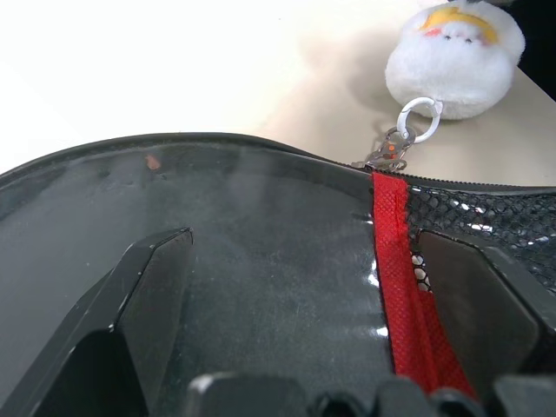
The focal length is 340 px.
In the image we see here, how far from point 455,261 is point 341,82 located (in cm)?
15.7

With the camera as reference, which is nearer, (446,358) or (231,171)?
(446,358)

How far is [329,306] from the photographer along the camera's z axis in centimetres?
10.0

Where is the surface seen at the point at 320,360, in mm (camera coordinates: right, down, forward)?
(11, 40, 91)

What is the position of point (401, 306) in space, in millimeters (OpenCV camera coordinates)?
(35, 27, 98)

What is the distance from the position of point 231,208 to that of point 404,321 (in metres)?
0.066

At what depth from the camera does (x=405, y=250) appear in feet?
0.347

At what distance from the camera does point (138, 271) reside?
0.068 m

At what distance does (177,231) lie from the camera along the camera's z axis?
3.70 inches

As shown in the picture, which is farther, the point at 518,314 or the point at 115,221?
the point at 115,221

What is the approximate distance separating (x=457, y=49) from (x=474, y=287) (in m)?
0.122

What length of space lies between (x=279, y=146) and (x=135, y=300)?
0.083 meters

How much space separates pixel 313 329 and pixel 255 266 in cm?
2.6

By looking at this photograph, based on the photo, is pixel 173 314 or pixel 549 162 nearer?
pixel 173 314

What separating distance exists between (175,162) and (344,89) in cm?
12.2

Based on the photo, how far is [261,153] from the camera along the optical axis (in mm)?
129

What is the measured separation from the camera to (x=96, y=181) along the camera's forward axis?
0.419 ft

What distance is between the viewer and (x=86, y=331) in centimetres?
5.6

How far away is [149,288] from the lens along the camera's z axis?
6.9 centimetres

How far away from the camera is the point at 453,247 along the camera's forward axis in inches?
3.28

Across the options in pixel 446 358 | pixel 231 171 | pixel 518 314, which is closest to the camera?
pixel 518 314

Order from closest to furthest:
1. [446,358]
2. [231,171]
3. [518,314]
[518,314] → [446,358] → [231,171]

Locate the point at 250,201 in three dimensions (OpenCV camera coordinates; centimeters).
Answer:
(-1.0, -0.3, 12.2)
